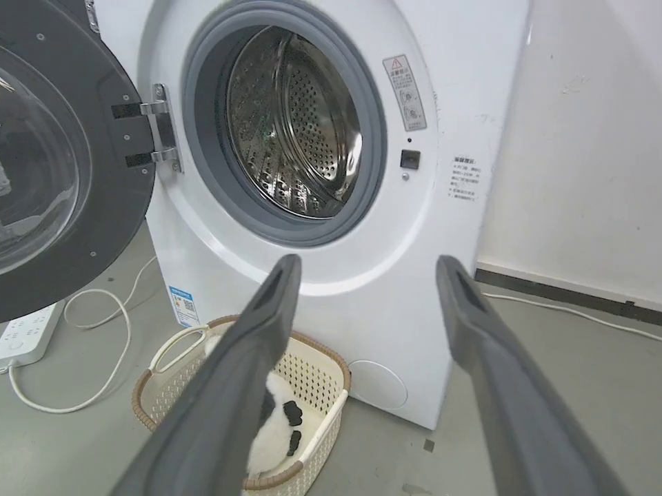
Can you measure the spot at (x=119, y=105) to the white wall seen at (x=642, y=138)?
Answer:
The 3D distance between the spot at (x=119, y=105) and the white wall seen at (x=642, y=138) comes to 97.7cm.
At which pixel can you see a metal hinge, and how far away, in cm?
Answer:
(x=165, y=131), 56.4cm
Locate the white power strip with one point.
Answer:
(x=28, y=337)
